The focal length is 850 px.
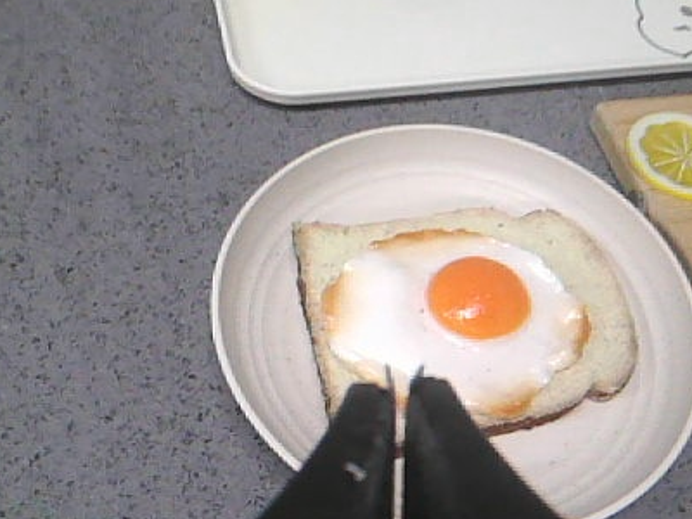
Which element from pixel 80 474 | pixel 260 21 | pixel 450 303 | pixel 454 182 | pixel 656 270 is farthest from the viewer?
pixel 260 21

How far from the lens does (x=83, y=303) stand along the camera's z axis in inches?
14.00

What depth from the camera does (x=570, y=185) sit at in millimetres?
387

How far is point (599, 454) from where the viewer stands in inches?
12.83

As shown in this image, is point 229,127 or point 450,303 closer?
point 450,303

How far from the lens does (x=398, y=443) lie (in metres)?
0.288

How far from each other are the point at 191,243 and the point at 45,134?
0.095 meters

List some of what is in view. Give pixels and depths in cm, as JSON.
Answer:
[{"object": "sandwich", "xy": [464, 317], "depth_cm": 33.2}]

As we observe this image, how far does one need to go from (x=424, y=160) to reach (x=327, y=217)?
5.6 centimetres

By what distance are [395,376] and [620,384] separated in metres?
0.092

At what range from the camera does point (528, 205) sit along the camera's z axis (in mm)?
393

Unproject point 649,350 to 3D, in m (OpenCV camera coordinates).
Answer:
(0.127, 0.038, 0.351)

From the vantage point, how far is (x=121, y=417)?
32.7cm

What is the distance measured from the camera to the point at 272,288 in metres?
0.361

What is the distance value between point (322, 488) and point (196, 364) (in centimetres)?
26.1

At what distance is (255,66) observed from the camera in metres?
0.448

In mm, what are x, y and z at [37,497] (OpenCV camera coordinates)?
(-107, 83, 307)

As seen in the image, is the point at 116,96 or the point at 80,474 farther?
the point at 116,96
